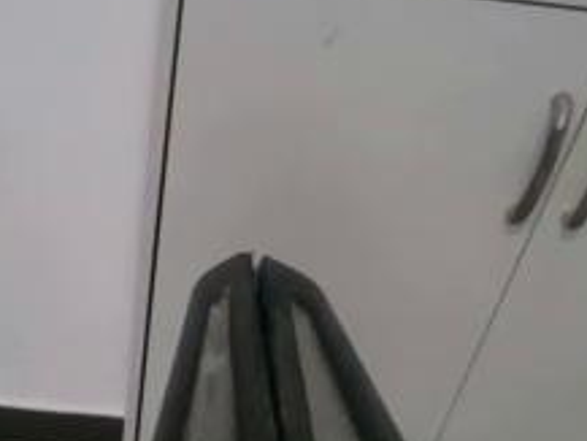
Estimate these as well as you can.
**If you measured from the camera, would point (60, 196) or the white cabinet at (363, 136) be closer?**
The white cabinet at (363, 136)

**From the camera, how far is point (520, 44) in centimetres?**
Approx. 53.8 cm

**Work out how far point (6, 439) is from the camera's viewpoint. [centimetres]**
Approx. 114.5 cm

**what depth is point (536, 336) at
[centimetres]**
Approx. 68.9 cm

